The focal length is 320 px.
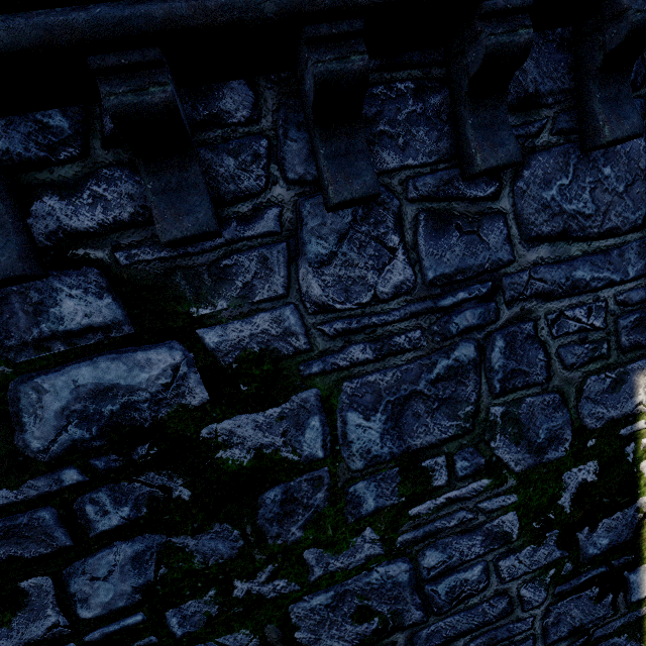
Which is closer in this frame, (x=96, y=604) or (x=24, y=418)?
(x=24, y=418)

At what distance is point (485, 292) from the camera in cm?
246

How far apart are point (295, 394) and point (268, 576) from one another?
149 cm

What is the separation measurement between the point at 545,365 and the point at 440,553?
1.85 m

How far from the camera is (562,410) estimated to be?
2809 millimetres

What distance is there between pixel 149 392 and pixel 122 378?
7.2 inches

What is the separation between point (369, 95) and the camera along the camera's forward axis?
205 cm

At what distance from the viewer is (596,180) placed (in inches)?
97.9

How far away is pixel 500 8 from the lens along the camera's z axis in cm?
175

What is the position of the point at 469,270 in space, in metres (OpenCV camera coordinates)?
(1.09, -0.39, 2.40)

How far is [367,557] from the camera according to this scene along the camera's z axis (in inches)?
105

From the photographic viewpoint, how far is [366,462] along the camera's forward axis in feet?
8.21

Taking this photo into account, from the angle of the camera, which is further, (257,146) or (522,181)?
(522,181)

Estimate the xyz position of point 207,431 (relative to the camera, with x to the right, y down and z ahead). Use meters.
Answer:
(-0.79, 0.74, 2.21)

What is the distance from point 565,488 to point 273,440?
2.76 metres

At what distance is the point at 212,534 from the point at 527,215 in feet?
10.9

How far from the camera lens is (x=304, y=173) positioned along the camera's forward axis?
2.05 metres

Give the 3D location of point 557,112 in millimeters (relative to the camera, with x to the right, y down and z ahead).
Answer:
(1692, -1517, 2328)

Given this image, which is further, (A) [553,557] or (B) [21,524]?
(A) [553,557]

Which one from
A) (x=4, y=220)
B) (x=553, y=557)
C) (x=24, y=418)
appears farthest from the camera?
(x=553, y=557)

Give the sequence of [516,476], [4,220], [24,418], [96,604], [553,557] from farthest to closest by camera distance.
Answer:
[553,557] → [516,476] → [96,604] → [24,418] → [4,220]

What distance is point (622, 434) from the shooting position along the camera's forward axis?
300 centimetres

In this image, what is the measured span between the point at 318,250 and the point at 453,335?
4.01 feet
